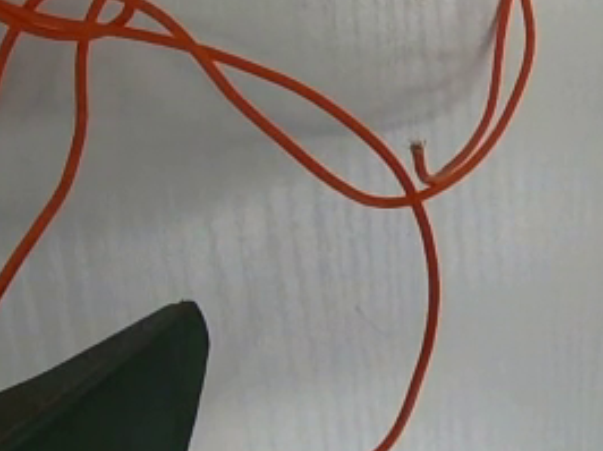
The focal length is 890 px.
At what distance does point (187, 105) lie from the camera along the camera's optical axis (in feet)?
0.59

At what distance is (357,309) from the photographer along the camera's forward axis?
20.4 centimetres

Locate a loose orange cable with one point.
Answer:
(91, 7)

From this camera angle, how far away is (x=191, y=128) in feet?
0.59

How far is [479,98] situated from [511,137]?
0.01 metres

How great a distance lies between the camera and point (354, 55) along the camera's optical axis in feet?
0.60

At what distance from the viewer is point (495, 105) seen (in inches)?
7.42

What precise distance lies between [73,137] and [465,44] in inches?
3.18

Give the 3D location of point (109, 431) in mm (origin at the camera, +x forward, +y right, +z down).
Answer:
(114, -23, 25)

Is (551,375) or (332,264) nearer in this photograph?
(332,264)

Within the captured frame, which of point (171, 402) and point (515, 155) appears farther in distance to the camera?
point (515, 155)

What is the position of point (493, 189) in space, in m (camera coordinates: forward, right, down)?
(0.200, 0.044, -0.008)

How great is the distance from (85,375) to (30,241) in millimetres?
67

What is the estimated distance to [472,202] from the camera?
0.657ft

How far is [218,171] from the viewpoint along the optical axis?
18.5cm

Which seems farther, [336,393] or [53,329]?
[336,393]

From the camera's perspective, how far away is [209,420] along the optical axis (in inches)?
8.12

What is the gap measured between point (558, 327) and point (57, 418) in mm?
149
